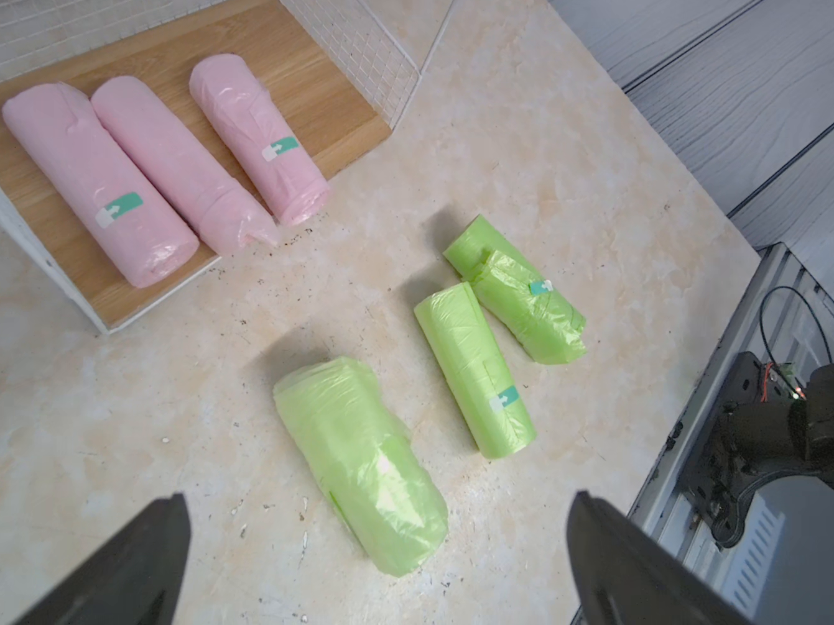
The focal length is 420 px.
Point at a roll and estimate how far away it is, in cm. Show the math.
Pixel: (449, 312)
Opposite edges: (448, 385), (503, 359)
Apparent size = √((503 − 448)² + (385 − 359)²) = 61 px
True size ≈ 4.8 cm
Depth = focal length × true size / apparent size = 420 × 4.8 / 61 = 33.0 cm
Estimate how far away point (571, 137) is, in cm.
51.1
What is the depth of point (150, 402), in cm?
28.2
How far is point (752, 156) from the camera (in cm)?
56.1
